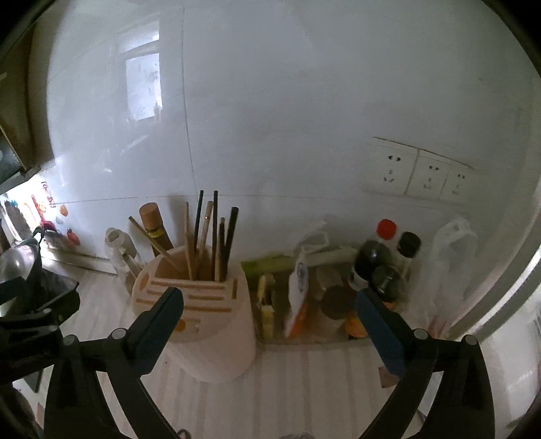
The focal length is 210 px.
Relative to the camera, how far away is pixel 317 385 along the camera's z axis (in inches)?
11.66

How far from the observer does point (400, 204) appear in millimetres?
321

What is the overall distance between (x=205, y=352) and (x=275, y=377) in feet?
0.595

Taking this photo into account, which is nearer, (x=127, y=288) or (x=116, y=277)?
(x=127, y=288)

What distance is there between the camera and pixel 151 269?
24.4 centimetres

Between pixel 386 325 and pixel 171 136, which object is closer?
pixel 386 325

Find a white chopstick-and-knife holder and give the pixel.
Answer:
(209,313)

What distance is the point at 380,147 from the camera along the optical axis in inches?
10.35

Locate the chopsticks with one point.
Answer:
(214, 236)

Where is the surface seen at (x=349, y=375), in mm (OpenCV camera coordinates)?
(151, 273, 307)

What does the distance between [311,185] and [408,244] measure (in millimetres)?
167

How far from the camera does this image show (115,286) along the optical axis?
17.12 inches

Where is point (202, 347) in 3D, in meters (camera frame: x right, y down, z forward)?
(-0.075, 0.129, 0.198)

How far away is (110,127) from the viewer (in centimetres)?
23.7

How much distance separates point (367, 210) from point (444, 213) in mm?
199

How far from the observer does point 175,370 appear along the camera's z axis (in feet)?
0.991

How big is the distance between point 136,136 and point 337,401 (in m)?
0.563

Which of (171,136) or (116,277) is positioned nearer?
(171,136)

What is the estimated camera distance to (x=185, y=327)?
18.8cm
